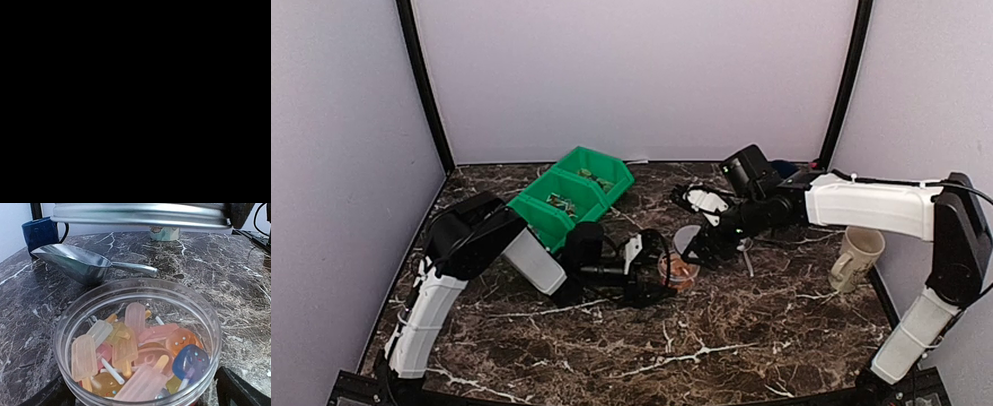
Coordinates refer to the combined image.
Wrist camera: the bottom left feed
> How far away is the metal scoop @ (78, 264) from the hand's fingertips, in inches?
Around 6.4 inches
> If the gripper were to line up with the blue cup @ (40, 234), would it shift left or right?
Left
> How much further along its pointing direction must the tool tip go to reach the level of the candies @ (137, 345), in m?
Around 0.011 metres
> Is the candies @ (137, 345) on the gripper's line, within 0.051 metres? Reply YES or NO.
YES
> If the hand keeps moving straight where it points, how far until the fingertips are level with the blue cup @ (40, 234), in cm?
Around 29.3 centimetres
